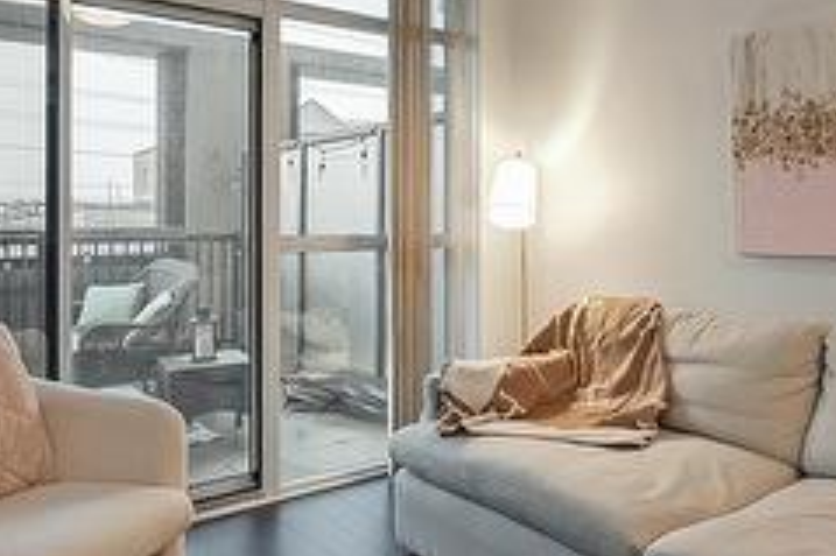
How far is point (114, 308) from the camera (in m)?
3.182
